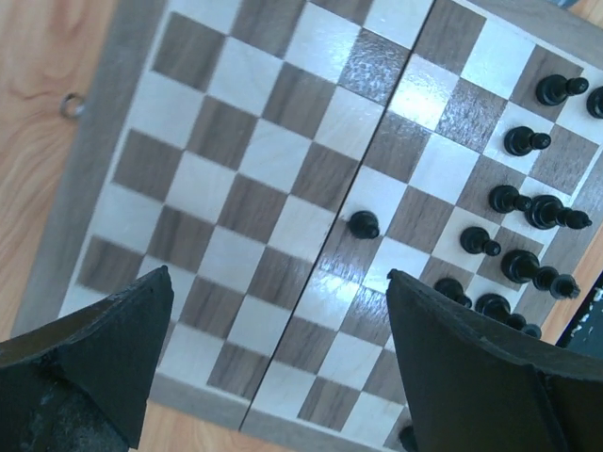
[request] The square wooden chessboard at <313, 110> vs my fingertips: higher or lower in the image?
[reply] Higher
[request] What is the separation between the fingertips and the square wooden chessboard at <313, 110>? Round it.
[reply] Approx. 0.10 m
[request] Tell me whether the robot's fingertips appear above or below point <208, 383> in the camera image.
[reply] Above
